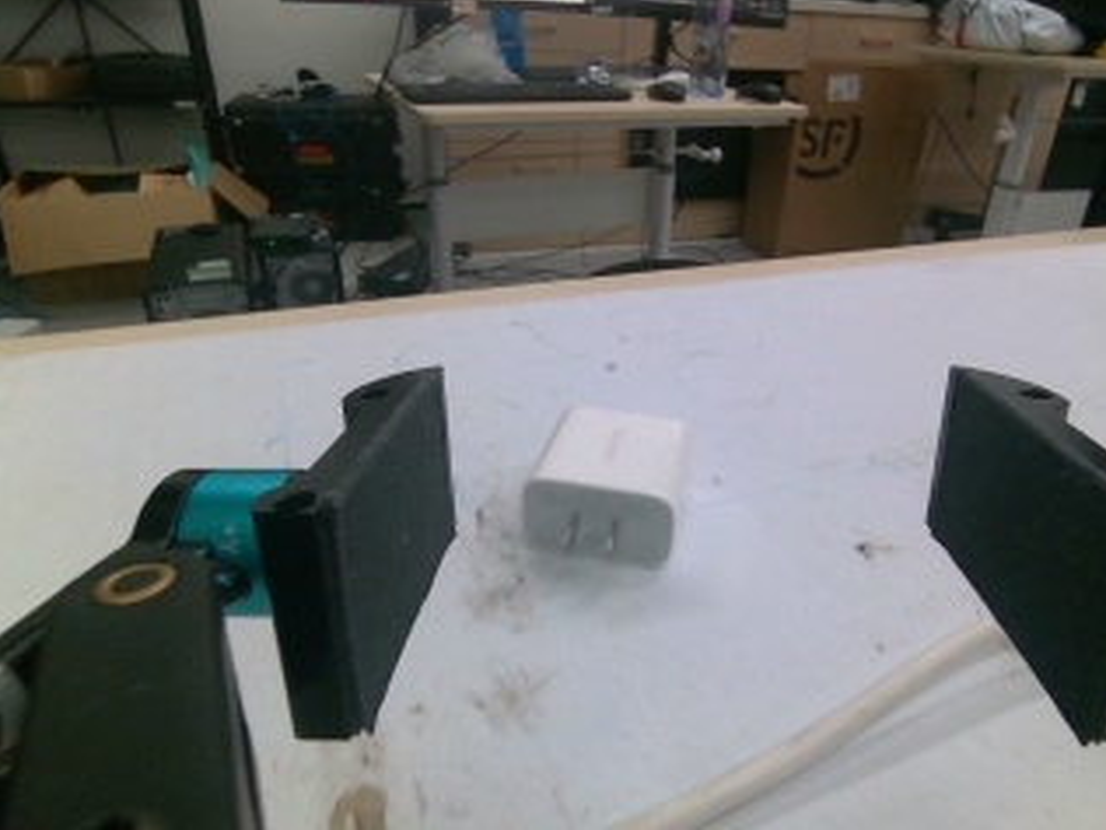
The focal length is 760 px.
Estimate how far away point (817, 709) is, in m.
0.193
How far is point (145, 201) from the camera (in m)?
1.956
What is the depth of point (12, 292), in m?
2.100
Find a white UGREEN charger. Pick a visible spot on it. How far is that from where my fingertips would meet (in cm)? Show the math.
Where the fingertips would meet: at (694, 422), depth ~ 11.2 cm
White UGREEN charger: at (603, 488), depth ~ 22.4 cm
Forward = object depth - fingertip depth = 22.4 - 11.2 = 11.2 cm
Right of the fingertips ~ -1.7 cm
Down from the fingertips ~ 2.1 cm
Total distance = sqrt(forward**2 + right**2 + down**2) = sqrt(11.2**2 + (-1.7)**2 + 2.1**2) = 11.5 cm
